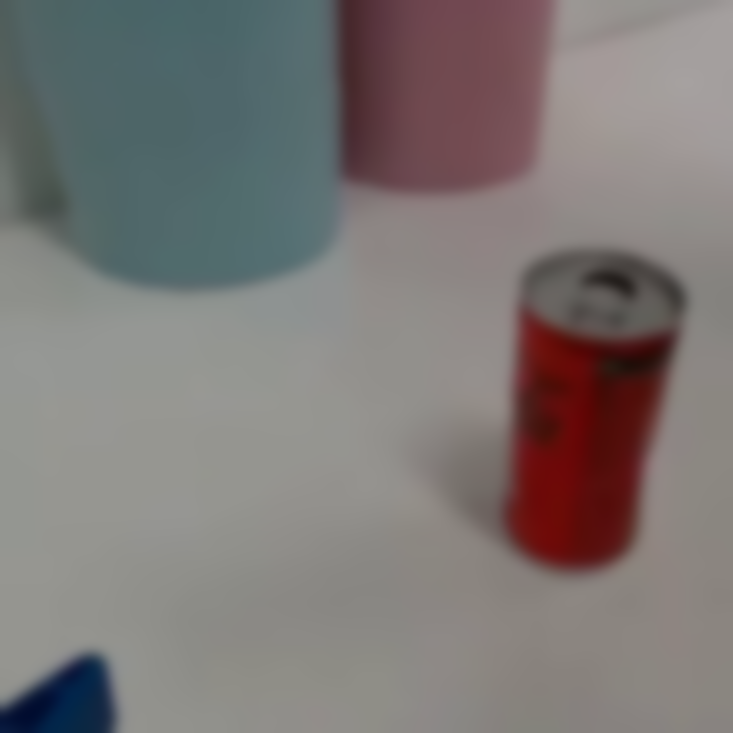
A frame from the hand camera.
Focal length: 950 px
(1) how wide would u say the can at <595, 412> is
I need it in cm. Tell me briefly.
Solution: The real width of the can at <595, 412> is roughly 4.8 centimetres.
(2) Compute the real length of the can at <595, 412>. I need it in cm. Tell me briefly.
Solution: Measured along its longest side, the can at <595, 412> is about 11.2 centimetres.
